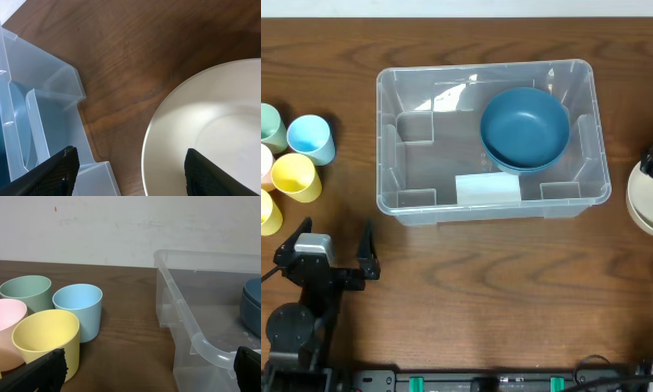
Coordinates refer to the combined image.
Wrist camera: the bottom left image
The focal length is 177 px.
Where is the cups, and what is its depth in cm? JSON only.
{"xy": [53, 327], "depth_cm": 25.9}
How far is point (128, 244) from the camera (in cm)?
57.1
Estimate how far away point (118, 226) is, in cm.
53.9
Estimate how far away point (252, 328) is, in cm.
34.9
